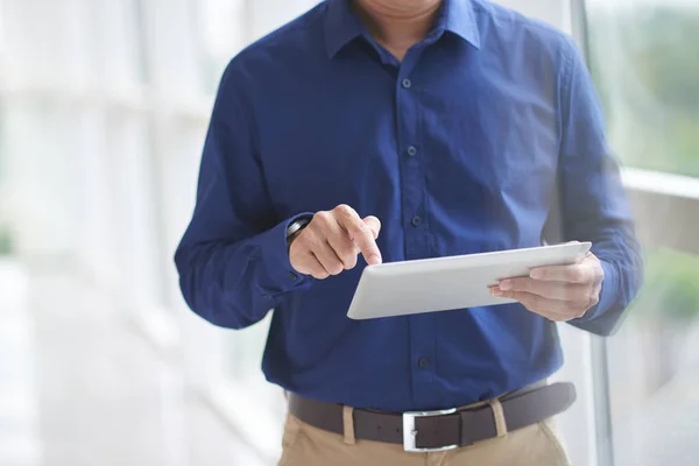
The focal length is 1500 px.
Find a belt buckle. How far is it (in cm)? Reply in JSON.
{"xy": [414, 432], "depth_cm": 177.6}
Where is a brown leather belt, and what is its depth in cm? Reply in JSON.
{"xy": [439, 422], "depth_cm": 176.8}
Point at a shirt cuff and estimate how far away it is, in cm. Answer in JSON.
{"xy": [280, 259], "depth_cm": 172.6}
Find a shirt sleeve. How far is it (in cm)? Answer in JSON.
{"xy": [594, 197], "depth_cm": 168.0}
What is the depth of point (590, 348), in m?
1.751
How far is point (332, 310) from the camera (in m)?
1.815
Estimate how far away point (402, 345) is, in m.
1.787
